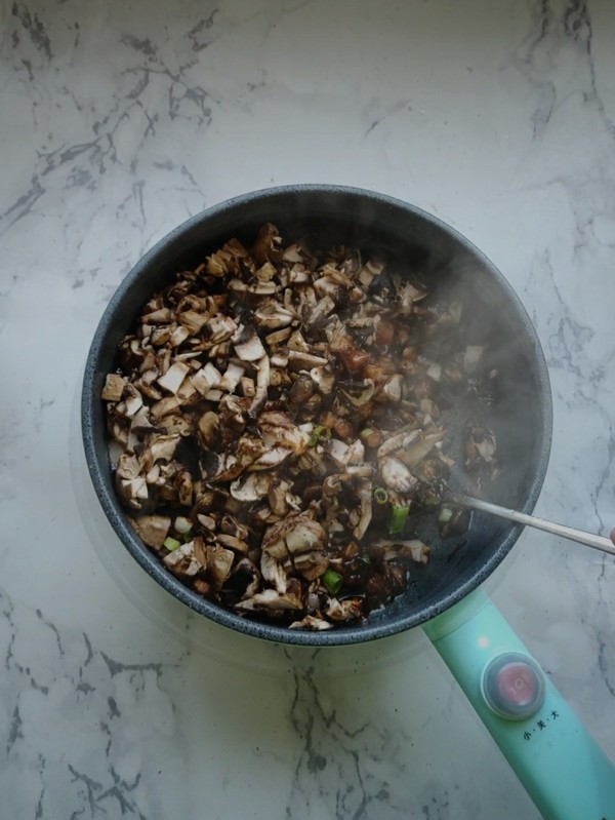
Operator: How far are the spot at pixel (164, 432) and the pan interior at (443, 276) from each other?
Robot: approximately 0.167 m
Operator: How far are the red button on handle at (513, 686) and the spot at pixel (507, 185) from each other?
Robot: approximately 0.285 m
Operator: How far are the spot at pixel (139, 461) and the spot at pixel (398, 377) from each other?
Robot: approximately 0.141 m
